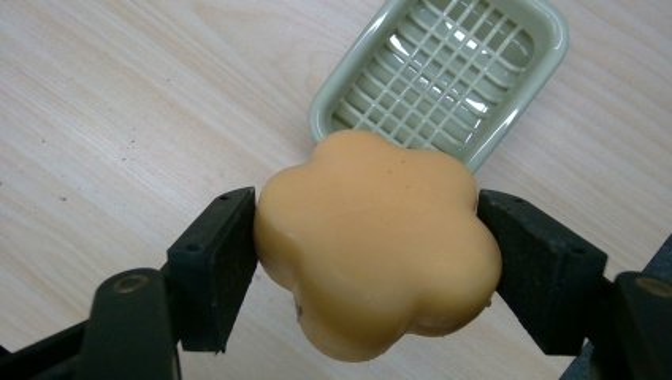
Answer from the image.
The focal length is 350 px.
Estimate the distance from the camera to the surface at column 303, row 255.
7.2 centimetres or so.
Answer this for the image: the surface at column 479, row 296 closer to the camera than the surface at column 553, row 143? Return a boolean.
True
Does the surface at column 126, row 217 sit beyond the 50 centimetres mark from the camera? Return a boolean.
False
